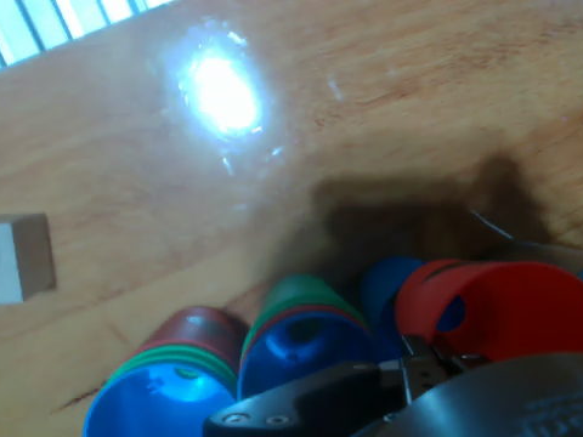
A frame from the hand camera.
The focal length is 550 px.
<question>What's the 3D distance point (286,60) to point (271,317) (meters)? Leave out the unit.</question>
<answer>0.182</answer>
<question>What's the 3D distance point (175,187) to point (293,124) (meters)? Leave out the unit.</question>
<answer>0.092</answer>
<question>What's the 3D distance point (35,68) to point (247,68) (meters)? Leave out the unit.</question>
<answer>0.134</answer>
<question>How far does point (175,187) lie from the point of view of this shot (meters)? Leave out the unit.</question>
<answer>0.382</answer>
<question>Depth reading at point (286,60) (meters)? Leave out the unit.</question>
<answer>0.375</answer>
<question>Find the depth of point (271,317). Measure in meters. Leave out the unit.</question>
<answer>0.287</answer>
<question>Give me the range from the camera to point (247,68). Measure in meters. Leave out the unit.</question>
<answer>0.374</answer>
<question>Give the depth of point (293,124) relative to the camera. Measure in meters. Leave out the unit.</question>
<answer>0.380</answer>
